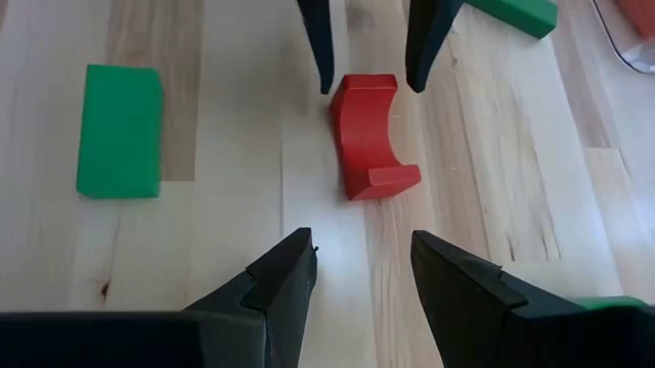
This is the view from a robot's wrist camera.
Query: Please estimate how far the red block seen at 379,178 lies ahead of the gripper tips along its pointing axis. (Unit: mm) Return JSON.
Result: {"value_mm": 53}
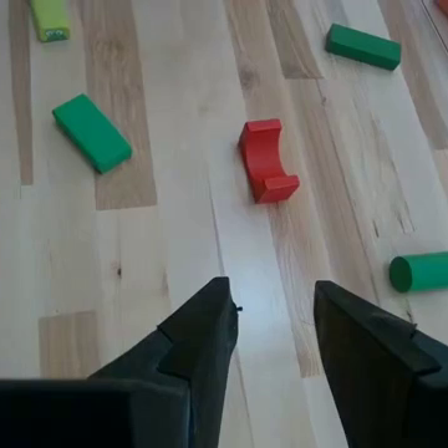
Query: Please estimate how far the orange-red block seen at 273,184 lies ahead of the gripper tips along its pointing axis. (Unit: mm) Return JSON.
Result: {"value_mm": 203}
